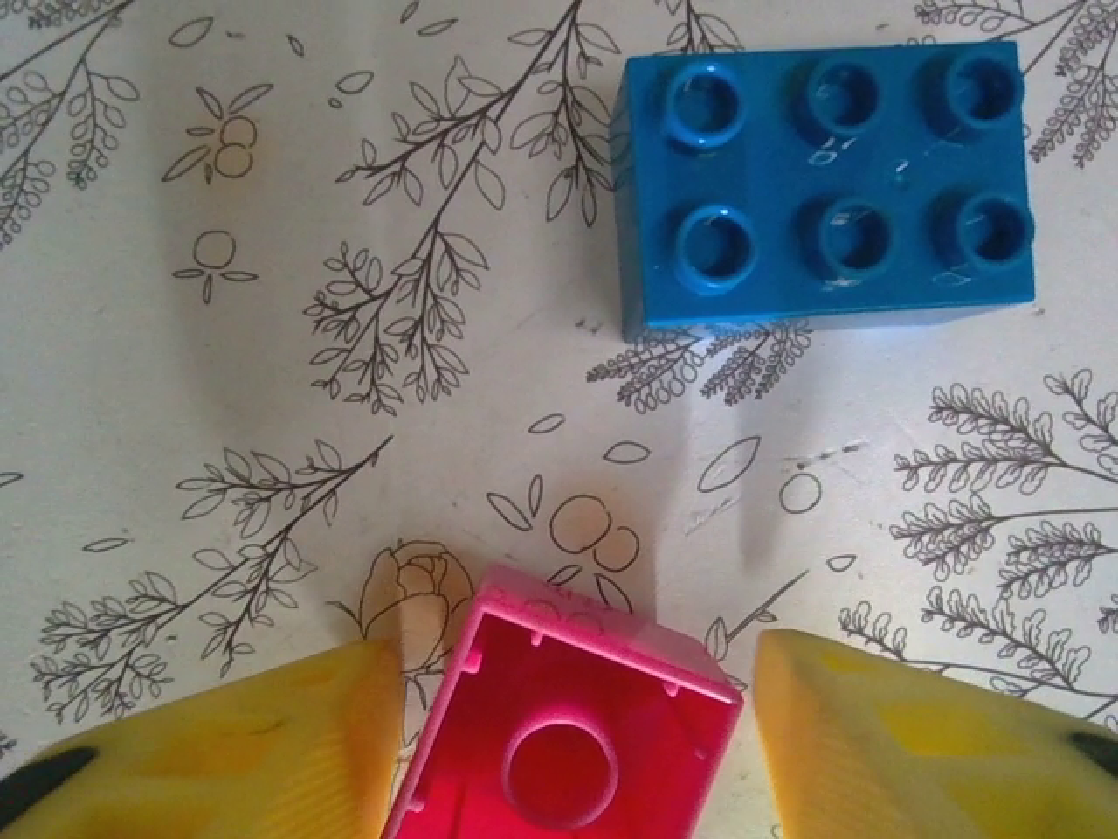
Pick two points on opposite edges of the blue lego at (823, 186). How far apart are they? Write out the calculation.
Real size ≈ 3.1 cm
Opposite edges: (816, 50), (831, 315)
Apparent size = √((831 − 816)² + (315 − 50)²) = 265 px
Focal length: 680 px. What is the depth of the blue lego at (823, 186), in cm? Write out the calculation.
Distance = focal length × real size ÷ apparent size = 680 × 3.1 ÷ 265 = 8.0 cm
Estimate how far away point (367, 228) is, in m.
0.096
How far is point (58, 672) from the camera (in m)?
0.093
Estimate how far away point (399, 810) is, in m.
0.074
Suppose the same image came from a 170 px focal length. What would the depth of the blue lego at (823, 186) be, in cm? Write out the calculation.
Distance = focal length × real size ÷ apparent size = 170 × 3.1 ÷ 265 = 2.0 cm
